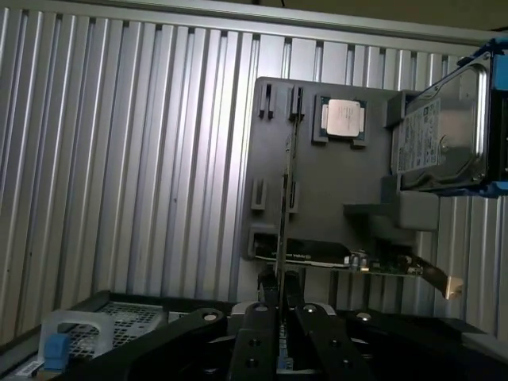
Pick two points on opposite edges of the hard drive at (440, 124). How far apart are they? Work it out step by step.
Physical size ≈ 10.2 cm
Endpoints: (439, 189), (442, 79)
Size in the image = √((442 - 439)² + (189 - 79)²) = 110 px
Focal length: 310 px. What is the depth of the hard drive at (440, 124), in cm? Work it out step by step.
Distance from the camera = focal length × physical size / size in the image = 310 × 10.2 / 110 = 28.7 cm
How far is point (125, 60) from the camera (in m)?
0.376
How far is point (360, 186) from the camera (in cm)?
36.8
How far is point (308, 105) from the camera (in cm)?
37.1
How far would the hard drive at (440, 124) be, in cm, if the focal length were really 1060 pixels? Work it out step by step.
Distance from the camera = focal length × physical size / size in the image = 1060 × 10.2 / 110 = 98.3 cm
